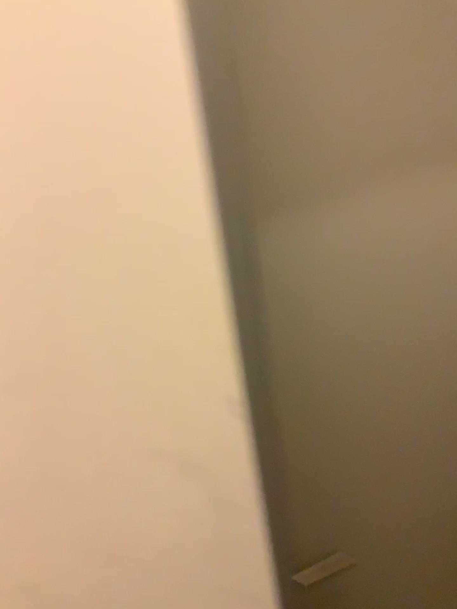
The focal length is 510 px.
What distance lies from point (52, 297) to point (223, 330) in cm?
17

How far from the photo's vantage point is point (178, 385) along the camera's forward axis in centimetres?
53

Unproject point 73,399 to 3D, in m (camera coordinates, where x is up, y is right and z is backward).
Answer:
(-0.10, -0.15, -0.50)

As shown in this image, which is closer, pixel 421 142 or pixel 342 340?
pixel 421 142

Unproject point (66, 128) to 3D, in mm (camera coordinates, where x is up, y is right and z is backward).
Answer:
(140, -133, -422)

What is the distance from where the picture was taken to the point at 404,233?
30.9 inches

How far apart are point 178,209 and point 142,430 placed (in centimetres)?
23

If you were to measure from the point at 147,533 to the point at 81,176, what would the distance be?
15.6 inches

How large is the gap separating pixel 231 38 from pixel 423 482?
83cm

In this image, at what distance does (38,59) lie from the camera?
15.8 inches

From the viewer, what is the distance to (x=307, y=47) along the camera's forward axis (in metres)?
0.65

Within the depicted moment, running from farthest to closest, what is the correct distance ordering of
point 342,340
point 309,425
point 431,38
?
point 309,425 > point 342,340 > point 431,38

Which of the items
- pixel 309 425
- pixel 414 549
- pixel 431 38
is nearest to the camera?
pixel 431 38

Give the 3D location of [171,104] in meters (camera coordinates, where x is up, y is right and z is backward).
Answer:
(0.16, -0.05, -0.43)

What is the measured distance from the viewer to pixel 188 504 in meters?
0.58

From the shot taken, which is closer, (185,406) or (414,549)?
(185,406)

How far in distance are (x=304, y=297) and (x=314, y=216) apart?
5.0 inches

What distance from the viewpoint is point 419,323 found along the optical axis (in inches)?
33.2

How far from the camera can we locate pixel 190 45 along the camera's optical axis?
436 mm

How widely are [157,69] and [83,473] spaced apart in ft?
1.29

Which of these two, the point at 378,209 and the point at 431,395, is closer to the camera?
the point at 378,209

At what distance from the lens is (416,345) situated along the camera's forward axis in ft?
2.81

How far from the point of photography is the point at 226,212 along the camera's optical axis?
25.8 inches
